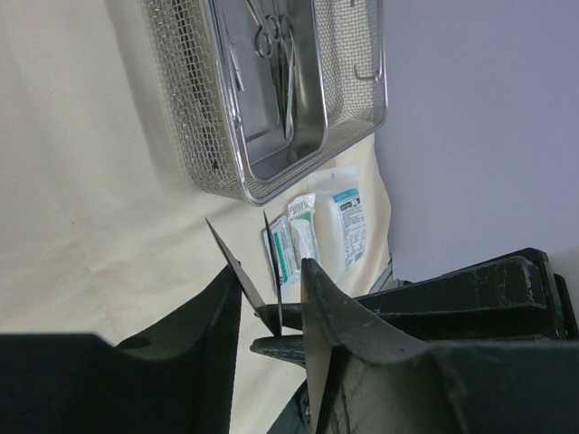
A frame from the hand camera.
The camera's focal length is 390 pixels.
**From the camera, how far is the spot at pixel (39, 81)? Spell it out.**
twenty-three centimetres

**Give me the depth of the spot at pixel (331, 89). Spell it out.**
fifty-six centimetres

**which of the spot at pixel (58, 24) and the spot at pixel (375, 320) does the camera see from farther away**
the spot at pixel (58, 24)

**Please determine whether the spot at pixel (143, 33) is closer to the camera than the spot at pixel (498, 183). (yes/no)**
yes

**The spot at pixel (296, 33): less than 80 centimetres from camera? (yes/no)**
yes

